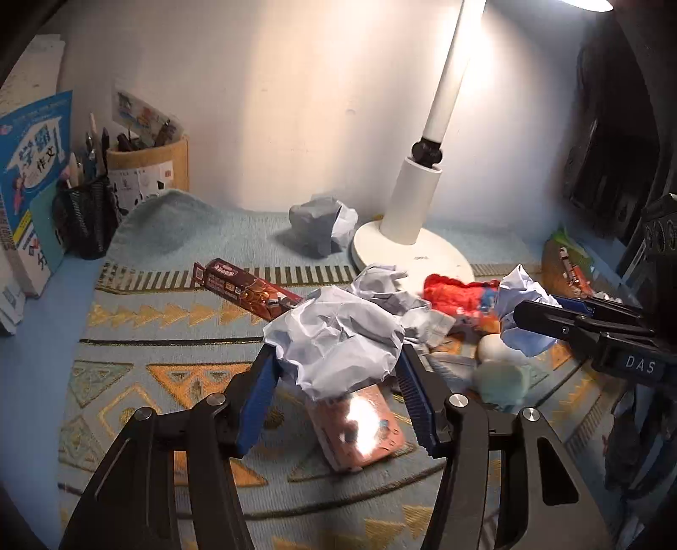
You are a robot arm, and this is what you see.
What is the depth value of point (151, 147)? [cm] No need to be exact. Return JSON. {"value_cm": 18}
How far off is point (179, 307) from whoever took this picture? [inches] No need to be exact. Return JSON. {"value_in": 8}
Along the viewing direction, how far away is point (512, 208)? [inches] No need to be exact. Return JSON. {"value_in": 17}
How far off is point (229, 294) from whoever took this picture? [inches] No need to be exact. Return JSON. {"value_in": 9}
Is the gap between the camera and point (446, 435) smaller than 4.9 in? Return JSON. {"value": true}
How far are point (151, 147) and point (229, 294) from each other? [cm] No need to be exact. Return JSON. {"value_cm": 17}
